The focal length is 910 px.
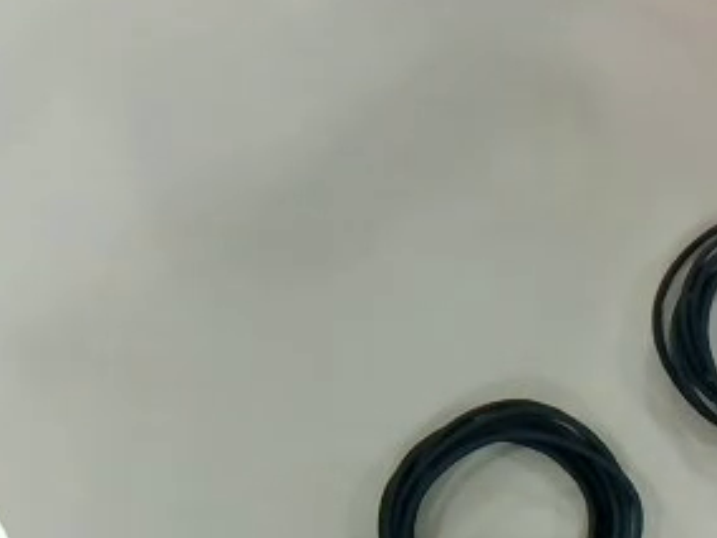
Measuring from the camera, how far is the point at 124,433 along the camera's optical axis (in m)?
0.47

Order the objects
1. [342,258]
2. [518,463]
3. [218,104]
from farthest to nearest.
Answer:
1. [218,104]
2. [342,258]
3. [518,463]

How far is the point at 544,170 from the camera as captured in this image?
48.8 cm

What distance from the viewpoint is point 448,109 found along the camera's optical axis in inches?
19.91

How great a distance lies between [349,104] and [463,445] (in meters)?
0.20

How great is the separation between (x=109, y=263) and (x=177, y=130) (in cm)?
8.6

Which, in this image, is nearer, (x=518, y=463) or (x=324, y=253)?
(x=518, y=463)

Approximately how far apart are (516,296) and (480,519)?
0.12 m

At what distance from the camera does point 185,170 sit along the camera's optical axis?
0.51 metres

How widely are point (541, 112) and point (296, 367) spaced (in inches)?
7.64

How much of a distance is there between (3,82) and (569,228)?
1.176 feet

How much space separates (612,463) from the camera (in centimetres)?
41.2

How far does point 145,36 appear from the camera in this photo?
54.5cm

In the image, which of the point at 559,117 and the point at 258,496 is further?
the point at 559,117

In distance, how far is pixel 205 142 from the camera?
0.52 meters

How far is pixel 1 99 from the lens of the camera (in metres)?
0.54

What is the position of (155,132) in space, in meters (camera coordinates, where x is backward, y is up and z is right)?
(-0.522, 0.081, -0.118)

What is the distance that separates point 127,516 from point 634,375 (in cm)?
27.2

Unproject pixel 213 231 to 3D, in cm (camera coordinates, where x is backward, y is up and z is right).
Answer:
(-49.8, 2.2, -7.9)

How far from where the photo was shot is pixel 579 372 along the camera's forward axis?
17.78 inches

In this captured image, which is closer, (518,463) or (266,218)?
(518,463)

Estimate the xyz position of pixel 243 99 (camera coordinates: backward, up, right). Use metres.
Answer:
(-0.522, 0.098, -0.067)

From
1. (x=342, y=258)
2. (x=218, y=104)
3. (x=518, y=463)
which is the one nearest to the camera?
(x=518, y=463)
